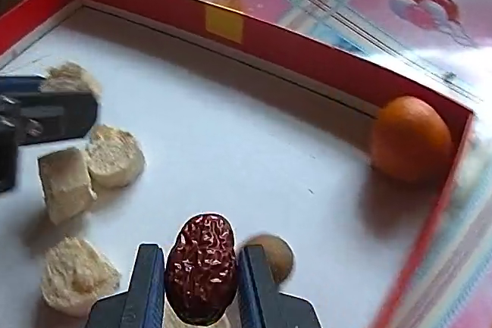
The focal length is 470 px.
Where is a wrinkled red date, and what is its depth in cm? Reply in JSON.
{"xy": [202, 276], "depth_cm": 11.4}
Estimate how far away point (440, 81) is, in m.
0.228
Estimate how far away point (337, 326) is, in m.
0.153
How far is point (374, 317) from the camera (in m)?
0.152
